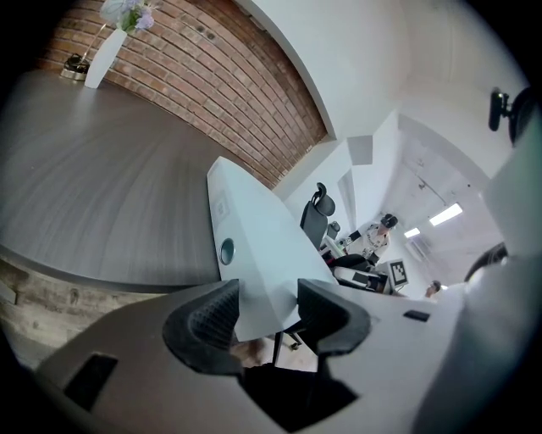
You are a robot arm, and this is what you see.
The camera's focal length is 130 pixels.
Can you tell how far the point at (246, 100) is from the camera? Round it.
~60 cm

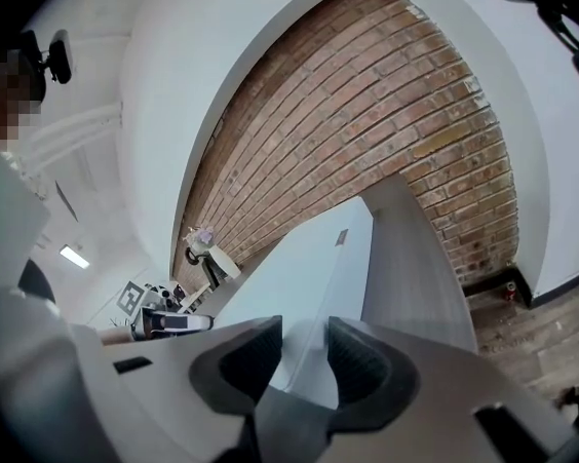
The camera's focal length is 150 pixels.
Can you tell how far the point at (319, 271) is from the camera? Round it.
~15 cm

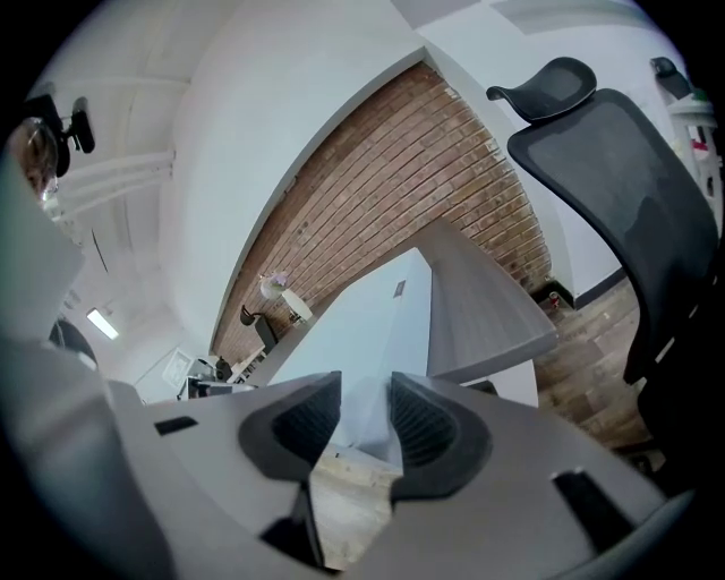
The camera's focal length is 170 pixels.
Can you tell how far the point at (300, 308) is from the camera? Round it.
~98 cm

